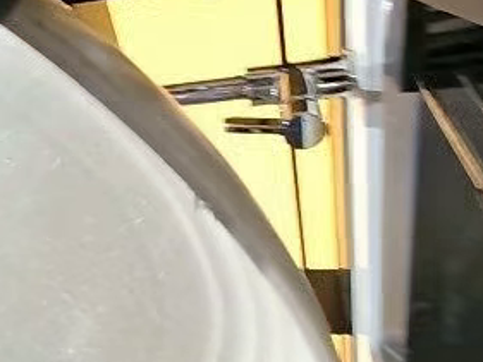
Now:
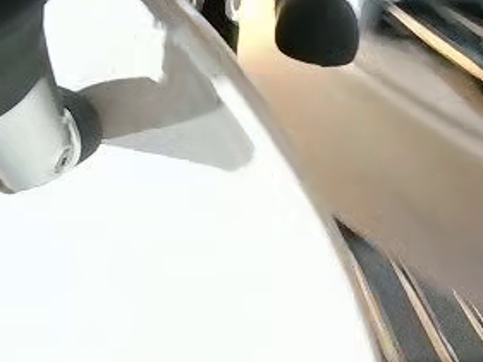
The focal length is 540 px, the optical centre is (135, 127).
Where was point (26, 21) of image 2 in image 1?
on the gripper
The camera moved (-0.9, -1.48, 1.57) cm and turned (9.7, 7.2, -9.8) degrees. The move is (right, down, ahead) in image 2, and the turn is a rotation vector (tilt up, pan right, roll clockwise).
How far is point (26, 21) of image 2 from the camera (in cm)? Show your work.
In image 1: it moves with the camera, so can't triangulate
Depth by eye ≈ 7.1 cm
